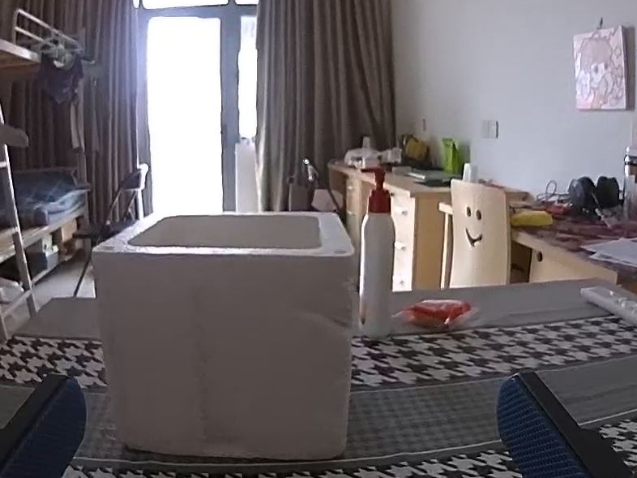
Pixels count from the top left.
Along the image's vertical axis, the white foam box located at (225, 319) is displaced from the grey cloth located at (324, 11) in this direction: down.
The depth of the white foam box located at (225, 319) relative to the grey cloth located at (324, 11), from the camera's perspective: closer.
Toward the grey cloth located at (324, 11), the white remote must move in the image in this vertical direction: up.
